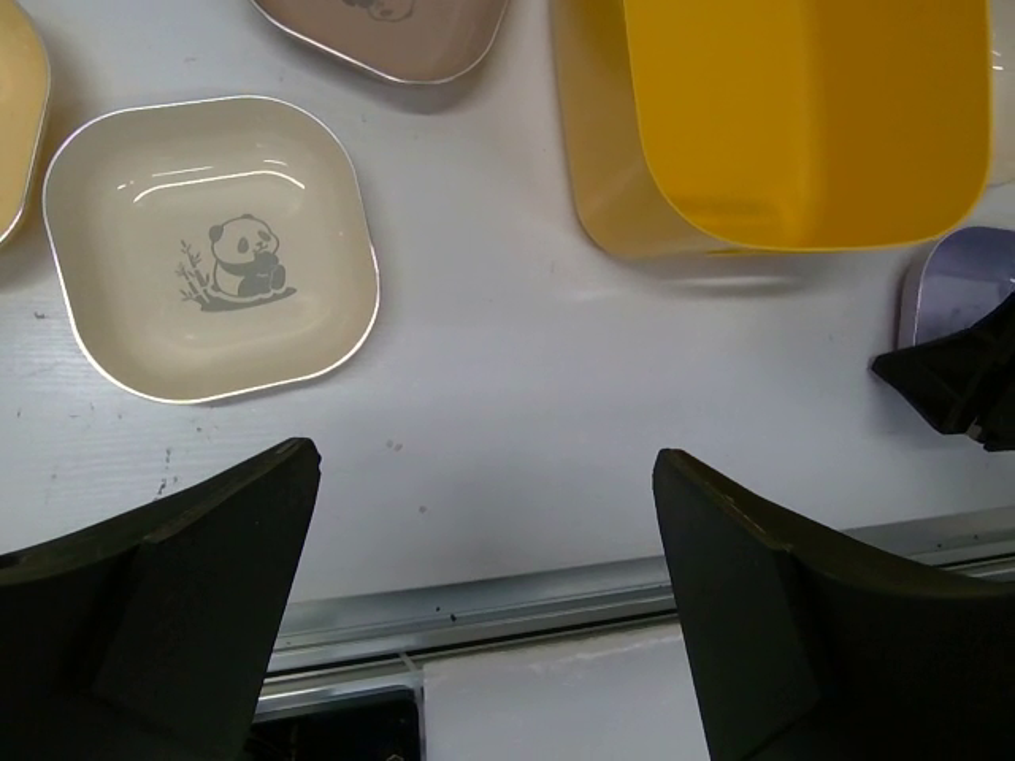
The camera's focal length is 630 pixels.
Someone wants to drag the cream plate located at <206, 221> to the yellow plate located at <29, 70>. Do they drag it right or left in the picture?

Left.

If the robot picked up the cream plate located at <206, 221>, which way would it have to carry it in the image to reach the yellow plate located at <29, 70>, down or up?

Up.

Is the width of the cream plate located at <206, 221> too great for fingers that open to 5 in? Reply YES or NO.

YES.

